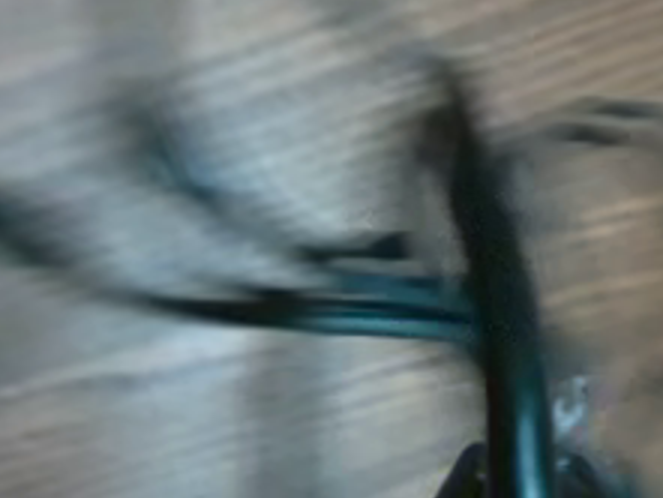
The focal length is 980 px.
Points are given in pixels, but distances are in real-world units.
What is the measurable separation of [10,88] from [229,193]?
90 millimetres

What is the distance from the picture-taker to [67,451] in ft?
1.253

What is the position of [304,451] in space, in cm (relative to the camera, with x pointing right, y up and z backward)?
(-0.8, -7.8, -40.0)

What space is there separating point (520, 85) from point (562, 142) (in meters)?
0.034

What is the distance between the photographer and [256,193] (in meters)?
0.412

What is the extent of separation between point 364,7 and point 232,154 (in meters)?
0.091

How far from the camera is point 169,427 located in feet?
1.281

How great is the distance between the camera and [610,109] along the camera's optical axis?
45.9 centimetres

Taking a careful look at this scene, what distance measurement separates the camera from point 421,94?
0.436 metres

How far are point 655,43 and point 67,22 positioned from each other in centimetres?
27.4

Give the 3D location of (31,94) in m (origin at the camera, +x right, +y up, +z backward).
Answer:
(-0.111, 0.060, -0.399)

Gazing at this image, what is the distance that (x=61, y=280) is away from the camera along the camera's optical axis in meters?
0.390

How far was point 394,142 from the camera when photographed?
0.430m

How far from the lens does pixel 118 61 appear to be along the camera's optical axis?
40.8 cm

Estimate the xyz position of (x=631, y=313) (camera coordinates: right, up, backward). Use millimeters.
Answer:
(140, -31, -444)

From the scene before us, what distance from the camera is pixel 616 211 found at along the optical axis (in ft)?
1.477
